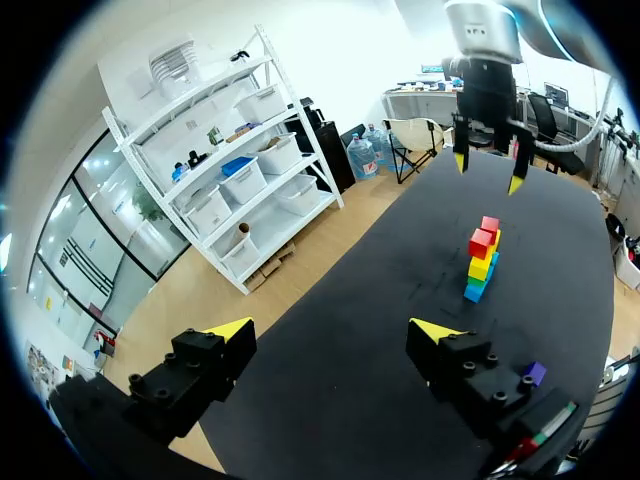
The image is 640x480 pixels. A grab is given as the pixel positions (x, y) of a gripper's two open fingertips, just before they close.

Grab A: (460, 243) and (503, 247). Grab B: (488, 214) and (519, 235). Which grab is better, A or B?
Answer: A

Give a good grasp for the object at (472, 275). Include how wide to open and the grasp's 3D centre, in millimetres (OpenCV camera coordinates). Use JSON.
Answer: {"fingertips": [[468, 237], [498, 251]], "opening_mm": 57, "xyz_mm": [242, 0, 267]}

